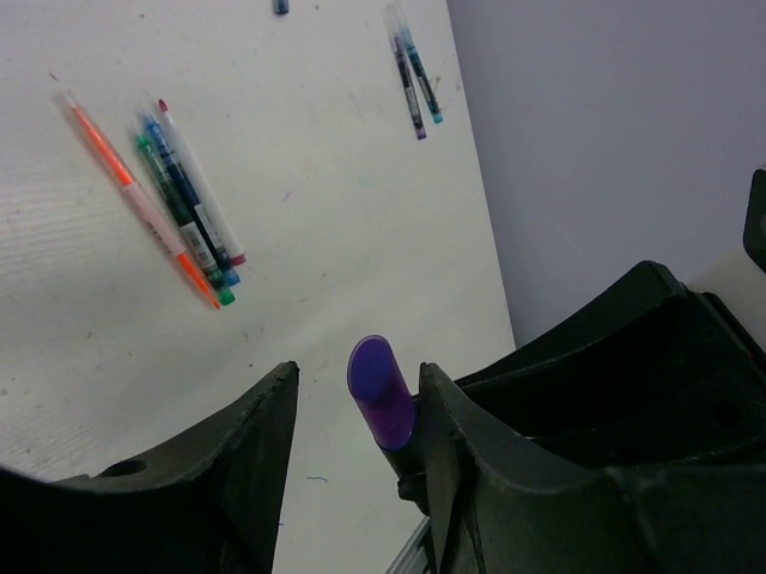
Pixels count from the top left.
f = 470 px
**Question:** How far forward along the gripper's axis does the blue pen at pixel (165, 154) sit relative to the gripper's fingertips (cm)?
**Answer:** 16.9 cm.

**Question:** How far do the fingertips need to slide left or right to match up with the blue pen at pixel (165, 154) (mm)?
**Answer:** Left by 127 mm.

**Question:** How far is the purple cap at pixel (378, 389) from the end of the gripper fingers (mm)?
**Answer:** 9 mm.

